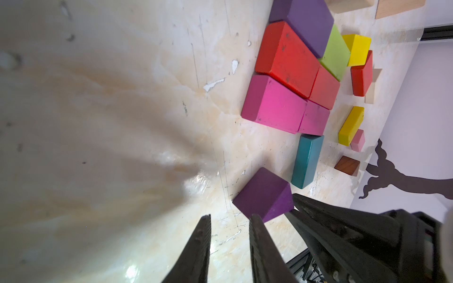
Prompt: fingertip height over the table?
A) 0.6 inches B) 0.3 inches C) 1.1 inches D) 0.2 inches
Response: C)

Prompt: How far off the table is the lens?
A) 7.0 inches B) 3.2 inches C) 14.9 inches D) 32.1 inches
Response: B)

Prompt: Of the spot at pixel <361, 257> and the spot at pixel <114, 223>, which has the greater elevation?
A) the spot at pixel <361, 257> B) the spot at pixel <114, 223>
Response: A)

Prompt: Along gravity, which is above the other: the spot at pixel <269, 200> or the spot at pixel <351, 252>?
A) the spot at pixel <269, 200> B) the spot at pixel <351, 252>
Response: B)

